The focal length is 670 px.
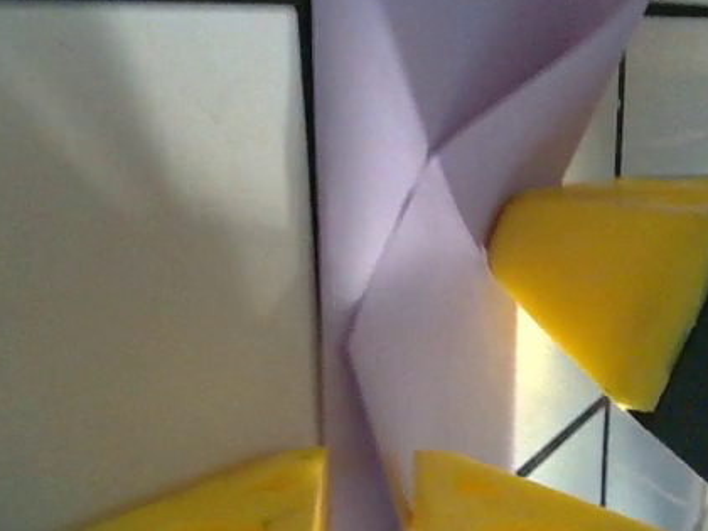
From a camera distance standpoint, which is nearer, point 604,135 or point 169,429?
point 169,429

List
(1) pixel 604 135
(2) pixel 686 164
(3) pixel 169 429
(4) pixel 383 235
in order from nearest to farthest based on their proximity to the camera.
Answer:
(3) pixel 169 429 < (4) pixel 383 235 < (1) pixel 604 135 < (2) pixel 686 164

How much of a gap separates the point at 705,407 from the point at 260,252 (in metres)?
0.070

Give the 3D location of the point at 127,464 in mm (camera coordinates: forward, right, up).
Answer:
(78, -26, -23)

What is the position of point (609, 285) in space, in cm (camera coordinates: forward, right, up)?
(10.5, 4.0, -0.3)

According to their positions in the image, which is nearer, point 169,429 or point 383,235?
point 169,429

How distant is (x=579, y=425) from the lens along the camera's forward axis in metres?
0.170

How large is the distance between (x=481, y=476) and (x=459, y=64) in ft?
0.215

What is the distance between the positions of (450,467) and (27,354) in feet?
0.167

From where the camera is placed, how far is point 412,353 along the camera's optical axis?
114 millimetres

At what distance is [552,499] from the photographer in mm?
76

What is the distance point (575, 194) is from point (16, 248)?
0.092m

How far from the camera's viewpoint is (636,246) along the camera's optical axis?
10.3cm

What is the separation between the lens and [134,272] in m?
0.074

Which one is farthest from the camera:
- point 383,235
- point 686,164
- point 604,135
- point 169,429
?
point 686,164

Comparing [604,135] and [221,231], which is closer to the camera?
[221,231]

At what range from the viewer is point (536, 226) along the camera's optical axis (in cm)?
11.6

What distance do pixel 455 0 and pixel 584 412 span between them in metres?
0.112

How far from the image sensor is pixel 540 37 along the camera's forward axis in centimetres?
12.7

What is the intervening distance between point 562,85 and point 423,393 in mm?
68

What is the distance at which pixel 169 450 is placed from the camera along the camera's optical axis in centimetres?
8.2

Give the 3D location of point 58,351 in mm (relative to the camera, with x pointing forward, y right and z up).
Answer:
(70, -31, -9)

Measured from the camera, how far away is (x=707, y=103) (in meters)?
0.205
